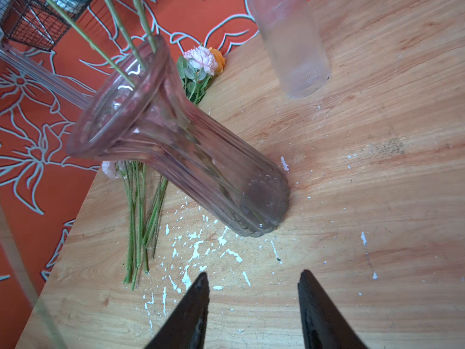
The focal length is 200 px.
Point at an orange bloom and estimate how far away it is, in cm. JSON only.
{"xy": [220, 58], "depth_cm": 52.9}
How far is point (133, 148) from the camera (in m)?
0.12
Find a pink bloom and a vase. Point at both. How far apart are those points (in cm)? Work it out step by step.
Pink bloom: pixel (202, 57), depth ≈ 47.3 cm
Vase: pixel (144, 124), depth ≈ 11.7 cm
Gap in the image plane ≈ 23.5 cm
Depth gap = 47.3 − 11.7 = 35.6 cm
Distance = √(gap in the image plane² + depth gap²) = √(23.5² + 35.6²) = 42.7 cm
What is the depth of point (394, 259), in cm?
18.6
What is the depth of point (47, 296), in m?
0.51
